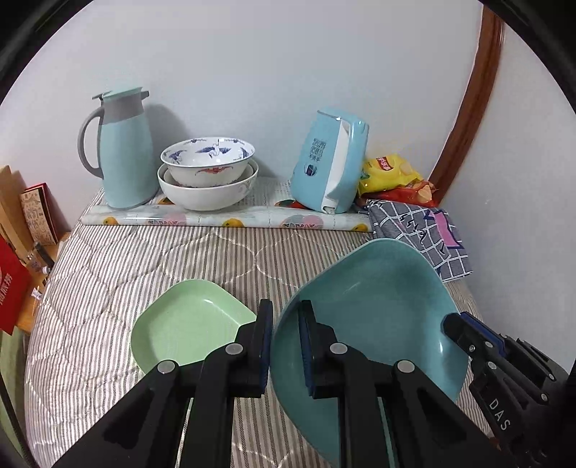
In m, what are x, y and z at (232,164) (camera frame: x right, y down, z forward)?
(-0.084, -0.138, 0.331)

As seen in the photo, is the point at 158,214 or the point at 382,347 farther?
the point at 158,214

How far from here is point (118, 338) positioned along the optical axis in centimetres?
21.5

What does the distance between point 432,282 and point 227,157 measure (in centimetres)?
44.1

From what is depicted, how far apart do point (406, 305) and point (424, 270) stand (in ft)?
0.100

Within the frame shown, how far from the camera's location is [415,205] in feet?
1.385

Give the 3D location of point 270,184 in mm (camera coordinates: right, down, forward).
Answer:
(-32, -156, 505)

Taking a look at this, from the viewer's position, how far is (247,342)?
3.35 inches

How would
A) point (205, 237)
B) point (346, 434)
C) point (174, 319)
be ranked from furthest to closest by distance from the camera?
point (205, 237), point (174, 319), point (346, 434)

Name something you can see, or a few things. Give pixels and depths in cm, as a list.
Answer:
- light green plate (187, 324): 24.5 cm
- fruit-print roll (223, 217): 36.8 cm
- striped quilted bed (119, 273): 27.7 cm

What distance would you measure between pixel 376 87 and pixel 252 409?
0.649 metres

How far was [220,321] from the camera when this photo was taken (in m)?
0.252

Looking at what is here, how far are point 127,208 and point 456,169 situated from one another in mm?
896

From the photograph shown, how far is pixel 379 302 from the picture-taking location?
0.478 feet

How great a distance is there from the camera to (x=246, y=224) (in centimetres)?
37.9

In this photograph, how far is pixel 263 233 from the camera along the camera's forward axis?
1.273 feet

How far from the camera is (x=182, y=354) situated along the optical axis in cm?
22.1

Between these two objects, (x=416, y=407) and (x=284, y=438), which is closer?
(x=416, y=407)
